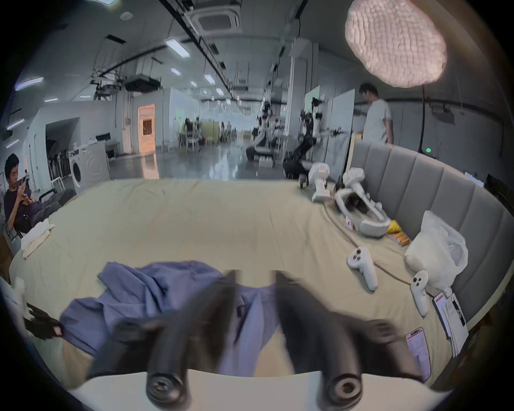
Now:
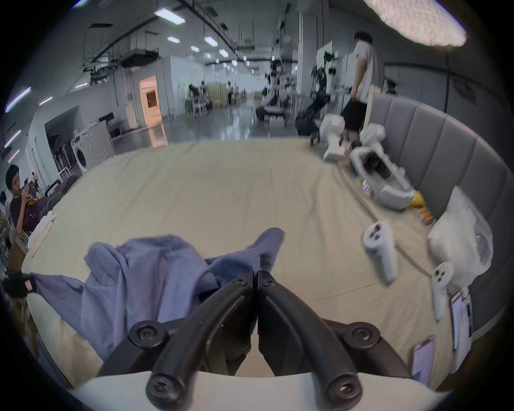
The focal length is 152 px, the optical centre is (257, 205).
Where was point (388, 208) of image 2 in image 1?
[367, 236]
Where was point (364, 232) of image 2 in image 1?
[348, 256]
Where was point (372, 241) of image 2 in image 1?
[355, 261]
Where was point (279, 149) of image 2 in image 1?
[274, 192]
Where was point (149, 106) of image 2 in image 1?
[144, 134]
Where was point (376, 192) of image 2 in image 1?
[357, 225]
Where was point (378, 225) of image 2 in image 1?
[359, 249]
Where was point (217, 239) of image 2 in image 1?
[235, 265]
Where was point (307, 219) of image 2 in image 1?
[303, 249]
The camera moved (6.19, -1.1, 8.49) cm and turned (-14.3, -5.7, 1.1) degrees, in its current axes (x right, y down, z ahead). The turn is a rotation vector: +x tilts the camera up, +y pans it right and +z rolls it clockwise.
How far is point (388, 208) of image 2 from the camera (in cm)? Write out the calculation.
In image 1: (367, 236)
Lens distortion: too large to triangulate
Estimated depth ≈ 34.3 cm
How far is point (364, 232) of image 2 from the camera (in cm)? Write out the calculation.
In image 1: (348, 256)
Lens distortion: too large to triangulate
Estimated depth ≈ 28.7 cm
